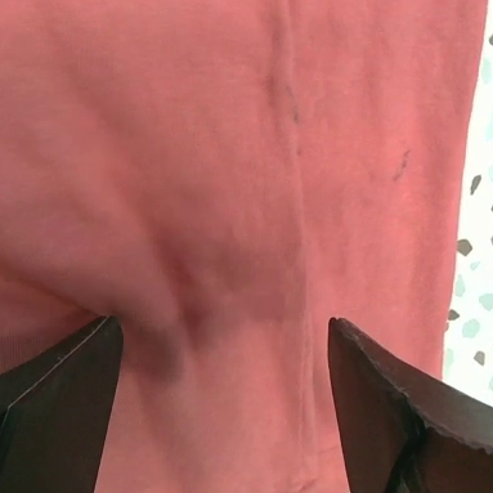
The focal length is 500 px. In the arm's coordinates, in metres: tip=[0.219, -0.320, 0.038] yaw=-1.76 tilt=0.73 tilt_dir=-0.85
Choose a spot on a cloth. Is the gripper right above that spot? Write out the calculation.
Cloth: at (192, 137)
Where the gripper would land: (184, 294)
Gap right in the picture: about 0.005 m
Gap up in the picture: about 0.053 m
Picture right, in the arm's axes = (cos(yaw), sin(yaw)) = (cos(-1.76), sin(-1.76)) = (-0.188, -0.982)
Picture up, in the arm's axes = (-sin(yaw), cos(yaw)) = (0.982, -0.188)
Move = gap right * picture right + gap up * picture up = 0.005 * (-0.188, -0.982) + 0.053 * (0.982, -0.188) = (0.051, -0.015) m
Goal = tip + move = (0.219, -0.320) + (0.051, -0.015) = (0.270, -0.335) m
Length of the move = sqrt(0.051^2 + (-0.015)^2) = 0.053 m
Lined up (within 0.02 m)? 0.053 >= 0.02, so no
